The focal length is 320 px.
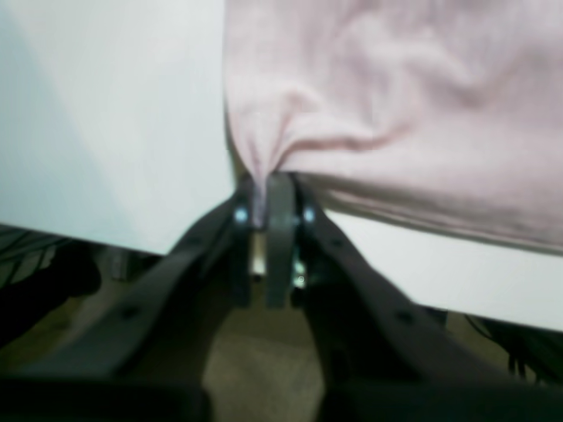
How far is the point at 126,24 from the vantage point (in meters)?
0.119

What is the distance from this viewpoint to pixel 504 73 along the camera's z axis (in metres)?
0.118

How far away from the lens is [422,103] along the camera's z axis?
12.2cm

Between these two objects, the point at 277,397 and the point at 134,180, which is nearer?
the point at 134,180

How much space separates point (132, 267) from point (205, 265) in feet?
3.107

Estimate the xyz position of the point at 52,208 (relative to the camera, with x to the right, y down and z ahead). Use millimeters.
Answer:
(-101, -1, 135)

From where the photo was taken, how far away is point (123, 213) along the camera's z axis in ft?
0.436

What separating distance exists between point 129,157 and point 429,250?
12.8cm

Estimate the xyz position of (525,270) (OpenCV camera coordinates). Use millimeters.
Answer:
(96, 24, 129)

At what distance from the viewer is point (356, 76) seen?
0.120 metres

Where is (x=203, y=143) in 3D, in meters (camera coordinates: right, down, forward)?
(-0.031, -0.027, 0.125)

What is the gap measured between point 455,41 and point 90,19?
13.7cm

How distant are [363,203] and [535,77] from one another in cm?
7.4

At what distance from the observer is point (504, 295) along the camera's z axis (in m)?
0.132

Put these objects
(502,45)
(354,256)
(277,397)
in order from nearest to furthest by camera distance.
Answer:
(354,256) < (502,45) < (277,397)

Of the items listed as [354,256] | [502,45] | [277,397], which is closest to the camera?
[354,256]

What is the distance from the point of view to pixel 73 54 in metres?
0.123

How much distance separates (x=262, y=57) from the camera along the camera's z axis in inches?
4.62

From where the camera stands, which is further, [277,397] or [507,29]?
[277,397]

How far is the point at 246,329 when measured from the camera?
97.1 cm

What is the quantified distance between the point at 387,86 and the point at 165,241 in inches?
4.23

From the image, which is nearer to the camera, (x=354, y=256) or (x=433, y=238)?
(x=354, y=256)

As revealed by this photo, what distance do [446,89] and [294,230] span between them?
0.260ft
